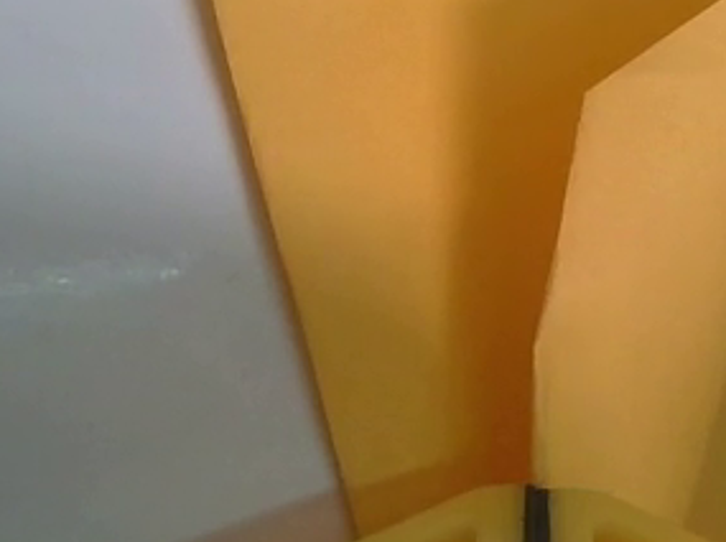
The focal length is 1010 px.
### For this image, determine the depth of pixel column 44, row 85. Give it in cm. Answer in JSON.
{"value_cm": 8.0}

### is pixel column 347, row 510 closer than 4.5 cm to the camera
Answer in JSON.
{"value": false}

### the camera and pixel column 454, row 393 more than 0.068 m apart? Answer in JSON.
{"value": true}

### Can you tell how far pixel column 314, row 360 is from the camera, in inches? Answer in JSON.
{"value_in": 3.7}

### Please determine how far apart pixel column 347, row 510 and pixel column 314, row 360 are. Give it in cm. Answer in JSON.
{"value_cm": 1.5}

